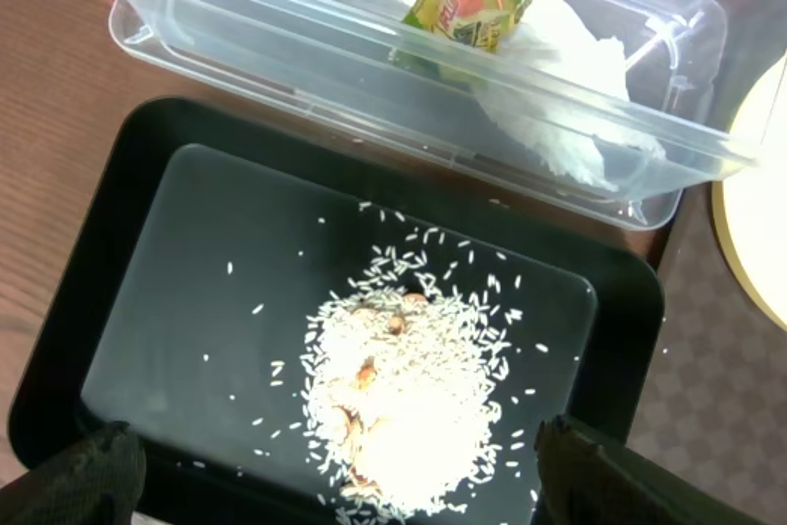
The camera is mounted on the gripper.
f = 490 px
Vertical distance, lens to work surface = 26.5 cm
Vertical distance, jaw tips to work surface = 16.7 cm
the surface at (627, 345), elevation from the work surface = 2.2 cm
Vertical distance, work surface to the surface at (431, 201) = 1.5 cm
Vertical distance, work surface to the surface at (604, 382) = 1.5 cm
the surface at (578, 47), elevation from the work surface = 2.7 cm
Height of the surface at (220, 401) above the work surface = 0.0 cm
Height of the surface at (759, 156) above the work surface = 9.9 cm
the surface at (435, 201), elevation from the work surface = 1.6 cm
